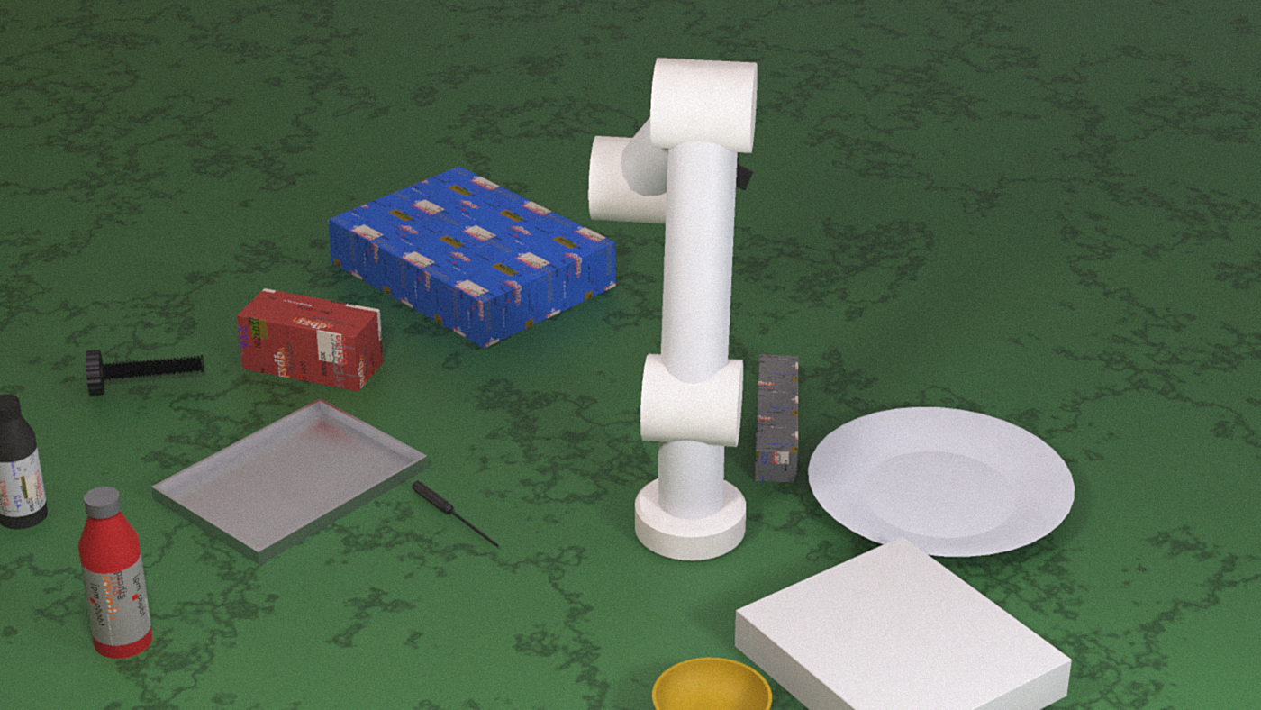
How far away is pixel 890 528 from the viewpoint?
2.087 metres

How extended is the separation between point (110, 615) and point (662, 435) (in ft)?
1.709

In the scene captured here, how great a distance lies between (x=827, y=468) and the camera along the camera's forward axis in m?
2.158

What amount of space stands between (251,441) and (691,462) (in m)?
0.485

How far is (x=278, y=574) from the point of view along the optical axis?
80.07 inches

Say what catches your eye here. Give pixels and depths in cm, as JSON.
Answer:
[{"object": "bottle", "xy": [113, 578], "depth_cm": 188.2}, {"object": "plate", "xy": [941, 481], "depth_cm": 216.1}]

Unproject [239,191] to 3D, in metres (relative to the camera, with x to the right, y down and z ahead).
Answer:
(-0.493, -0.206, 2.718)

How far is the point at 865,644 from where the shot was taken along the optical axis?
6.165 ft

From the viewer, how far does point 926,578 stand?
1.961m

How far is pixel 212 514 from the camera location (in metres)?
2.111

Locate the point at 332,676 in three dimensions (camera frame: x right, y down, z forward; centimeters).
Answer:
(-26.3, 28.3, 190.6)

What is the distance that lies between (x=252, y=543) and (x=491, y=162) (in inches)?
33.75

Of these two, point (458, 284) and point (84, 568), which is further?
point (458, 284)

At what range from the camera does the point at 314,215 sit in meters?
2.661

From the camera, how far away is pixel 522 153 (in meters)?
2.813

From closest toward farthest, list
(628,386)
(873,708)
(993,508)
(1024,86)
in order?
(873,708) < (993,508) < (628,386) < (1024,86)

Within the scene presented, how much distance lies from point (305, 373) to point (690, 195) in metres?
0.586
